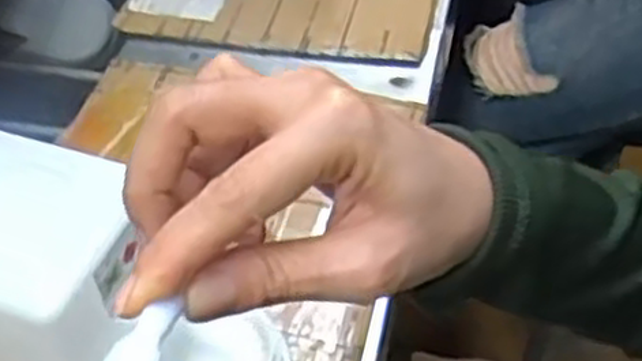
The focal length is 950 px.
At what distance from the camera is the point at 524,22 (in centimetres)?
91.3

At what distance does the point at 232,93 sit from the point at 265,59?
439mm

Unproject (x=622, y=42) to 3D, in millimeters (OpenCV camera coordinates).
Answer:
(273, -125, 852)

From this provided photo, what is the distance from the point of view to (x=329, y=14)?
742mm

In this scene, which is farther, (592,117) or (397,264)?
(592,117)

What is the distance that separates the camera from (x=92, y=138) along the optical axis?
60.1 centimetres

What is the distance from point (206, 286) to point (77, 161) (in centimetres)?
24.2

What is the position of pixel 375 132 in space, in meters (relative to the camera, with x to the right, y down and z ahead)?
(0.016, -0.014, 0.274)

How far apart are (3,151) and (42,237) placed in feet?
0.211

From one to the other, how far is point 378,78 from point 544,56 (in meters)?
0.258

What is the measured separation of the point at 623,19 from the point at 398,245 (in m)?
0.656

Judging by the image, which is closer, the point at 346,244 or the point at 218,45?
the point at 346,244

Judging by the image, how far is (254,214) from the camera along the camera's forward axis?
0.261 m

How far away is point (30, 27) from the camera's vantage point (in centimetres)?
77.3

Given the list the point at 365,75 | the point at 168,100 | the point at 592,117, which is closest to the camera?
the point at 168,100

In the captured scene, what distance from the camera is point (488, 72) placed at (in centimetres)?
90.9

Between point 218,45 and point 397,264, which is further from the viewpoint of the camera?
point 218,45

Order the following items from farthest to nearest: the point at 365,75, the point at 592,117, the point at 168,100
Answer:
the point at 592,117 > the point at 365,75 > the point at 168,100

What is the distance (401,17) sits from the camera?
73.2 cm

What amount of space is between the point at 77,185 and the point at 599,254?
0.259 metres

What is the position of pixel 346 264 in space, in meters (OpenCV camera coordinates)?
(0.008, 0.024, 0.277)

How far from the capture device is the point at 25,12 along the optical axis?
0.779m

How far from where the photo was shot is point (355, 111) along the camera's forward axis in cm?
27.2
